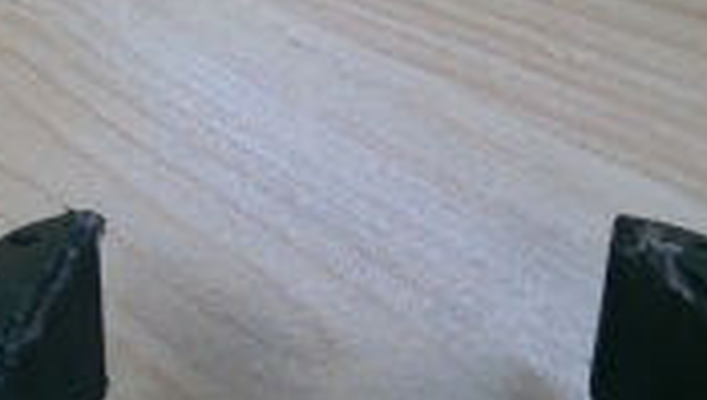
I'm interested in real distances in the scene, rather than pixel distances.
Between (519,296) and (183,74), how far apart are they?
6.2 cm

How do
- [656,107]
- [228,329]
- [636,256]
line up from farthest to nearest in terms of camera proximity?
[656,107] > [228,329] > [636,256]

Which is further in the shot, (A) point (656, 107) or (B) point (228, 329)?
(A) point (656, 107)

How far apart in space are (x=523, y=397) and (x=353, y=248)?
31 mm

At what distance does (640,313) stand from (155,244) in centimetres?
6.7

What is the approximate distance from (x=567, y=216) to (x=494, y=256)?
0.013 metres

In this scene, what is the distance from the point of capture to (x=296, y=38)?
5.64 inches

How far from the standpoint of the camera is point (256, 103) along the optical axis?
0.450 feet

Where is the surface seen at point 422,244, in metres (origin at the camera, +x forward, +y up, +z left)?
(0.126, -0.006, -0.009)

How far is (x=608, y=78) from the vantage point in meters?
0.141

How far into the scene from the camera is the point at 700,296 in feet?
0.268

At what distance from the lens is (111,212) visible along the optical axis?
12.7 centimetres

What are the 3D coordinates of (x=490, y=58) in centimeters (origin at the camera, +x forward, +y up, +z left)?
(14.2, 2.2, -2.1)

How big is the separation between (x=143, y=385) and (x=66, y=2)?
6.9 cm

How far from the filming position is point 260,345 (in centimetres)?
11.8

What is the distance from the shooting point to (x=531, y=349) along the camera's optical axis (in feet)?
0.391

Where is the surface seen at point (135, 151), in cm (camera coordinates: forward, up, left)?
(13.2, 0.7, 3.3)

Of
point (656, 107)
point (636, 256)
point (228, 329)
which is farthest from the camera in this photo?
point (656, 107)

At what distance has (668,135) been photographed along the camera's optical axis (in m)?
0.136

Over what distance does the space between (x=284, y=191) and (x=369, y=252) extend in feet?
0.052

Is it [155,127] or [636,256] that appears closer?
[636,256]

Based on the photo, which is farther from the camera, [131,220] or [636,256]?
[131,220]

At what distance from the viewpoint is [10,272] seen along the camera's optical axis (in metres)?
0.080
